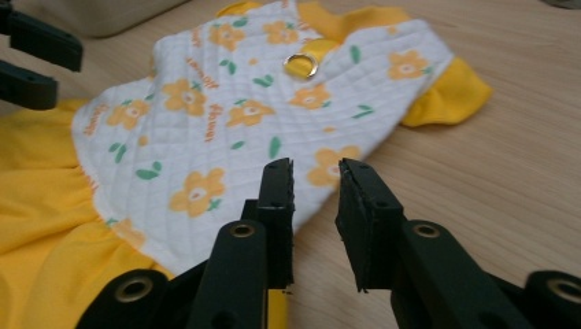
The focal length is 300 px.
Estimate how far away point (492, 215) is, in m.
0.148
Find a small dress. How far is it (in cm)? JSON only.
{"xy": [226, 129], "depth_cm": 18.2}
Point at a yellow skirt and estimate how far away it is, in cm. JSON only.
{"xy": [41, 226], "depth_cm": 15.4}
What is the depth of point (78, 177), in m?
0.181
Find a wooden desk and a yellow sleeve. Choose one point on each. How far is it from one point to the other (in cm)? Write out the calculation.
Wooden desk: at (506, 170), depth ≈ 16.4 cm
Yellow sleeve: at (450, 96), depth ≈ 19.2 cm
Difference in the image plane ≈ 5.0 cm
Depth difference = 19.2 − 16.4 = 2.8 cm
Total distance = √(difference in the image plane² + depth difference²) = √(5.0² + 2.8²) = 5.7 cm
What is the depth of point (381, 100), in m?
0.183
